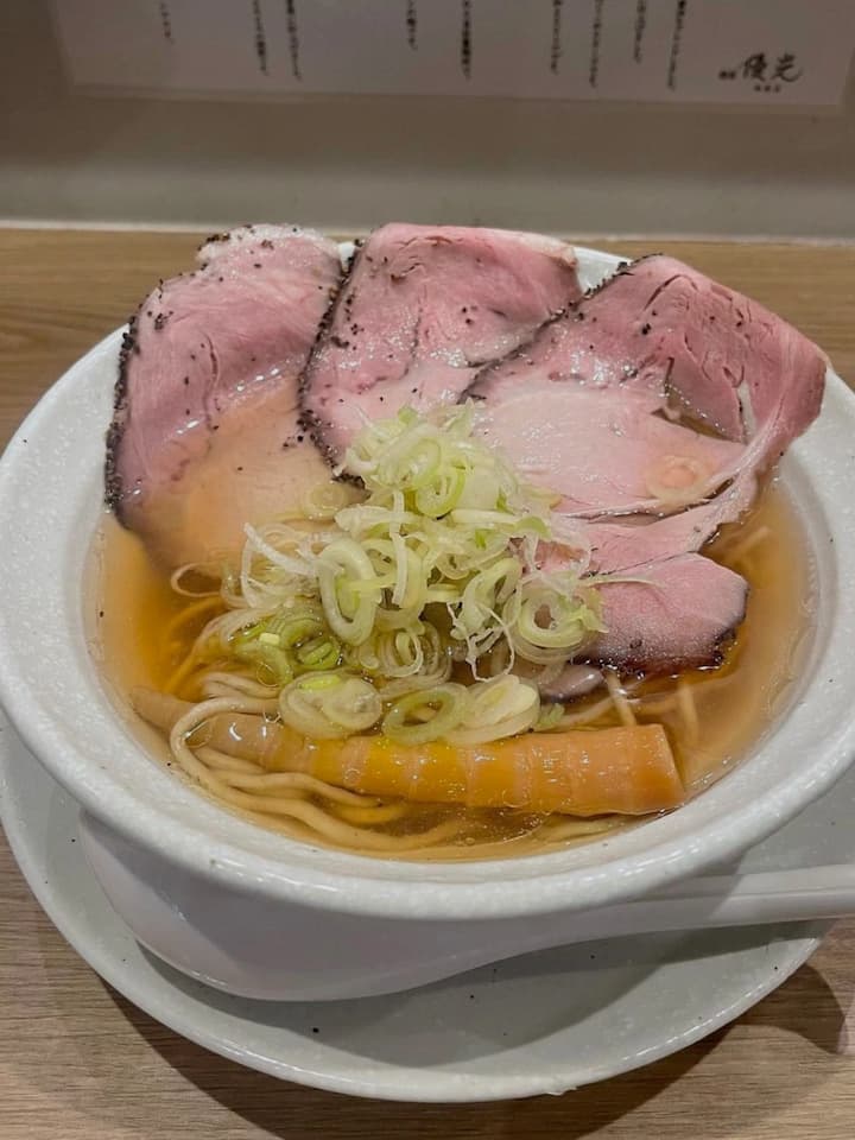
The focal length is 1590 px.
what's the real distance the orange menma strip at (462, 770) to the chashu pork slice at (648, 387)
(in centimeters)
12
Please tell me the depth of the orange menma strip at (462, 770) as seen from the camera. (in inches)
13
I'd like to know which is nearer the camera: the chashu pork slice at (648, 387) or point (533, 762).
point (533, 762)
